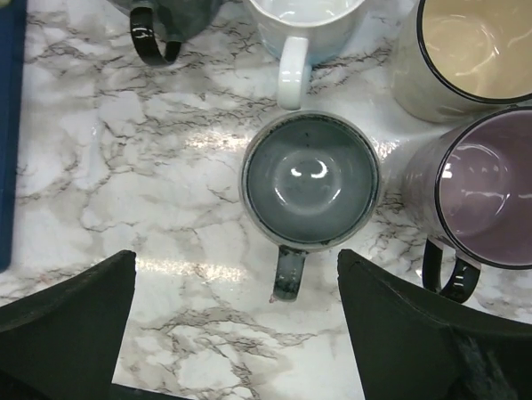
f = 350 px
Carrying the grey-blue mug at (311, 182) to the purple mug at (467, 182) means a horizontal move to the right in the frame.
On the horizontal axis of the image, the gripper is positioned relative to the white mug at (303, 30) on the left.
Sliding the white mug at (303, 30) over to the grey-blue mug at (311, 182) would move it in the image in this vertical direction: down.
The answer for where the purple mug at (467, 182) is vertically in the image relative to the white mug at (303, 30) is down.
